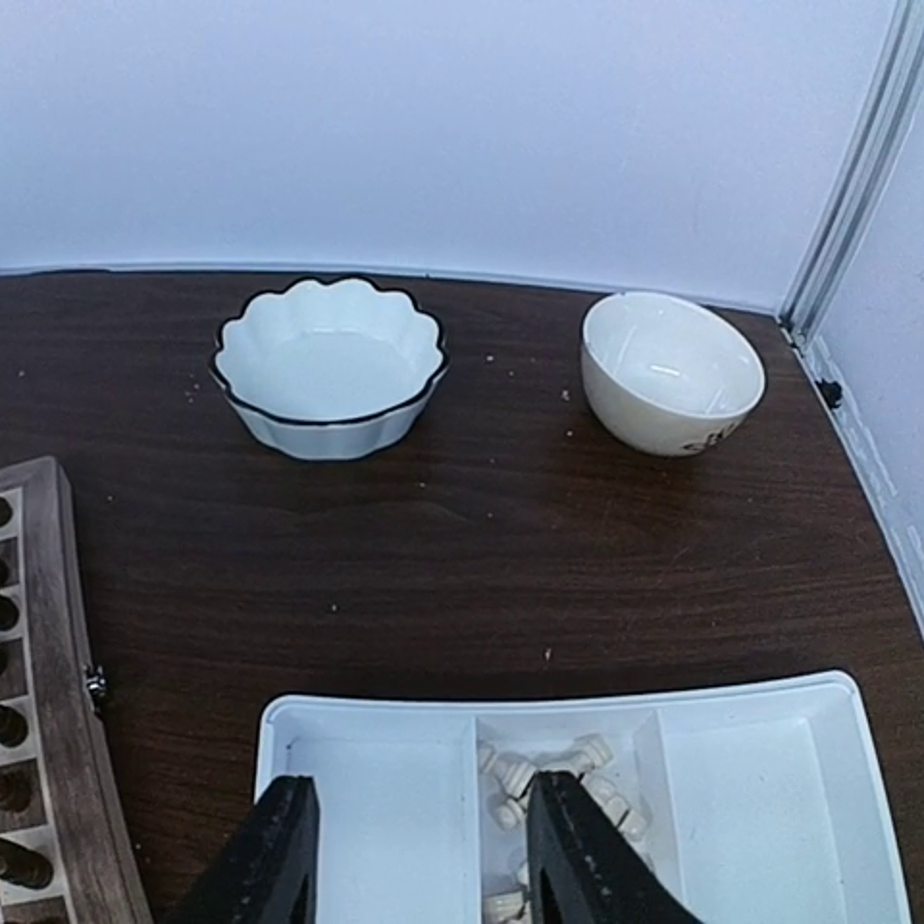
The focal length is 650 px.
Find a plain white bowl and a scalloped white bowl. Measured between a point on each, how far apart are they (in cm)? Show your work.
Plain white bowl: at (672, 370), depth ~ 41.2 cm
Scalloped white bowl: at (332, 368), depth ~ 42.0 cm
Offset in the image plane ~ 22.6 cm
Depth offset = 42.0 - 41.2 = 0.8 cm
Total distance = sqrt(offset in the image plane**2 + depth offset**2) = sqrt(22.6**2 + 0.8**2) = 22.6 cm
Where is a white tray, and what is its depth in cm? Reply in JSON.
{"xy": [770, 770], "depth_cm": 25.9}
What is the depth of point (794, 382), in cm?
46.0
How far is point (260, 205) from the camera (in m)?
0.50
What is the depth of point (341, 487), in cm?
36.5
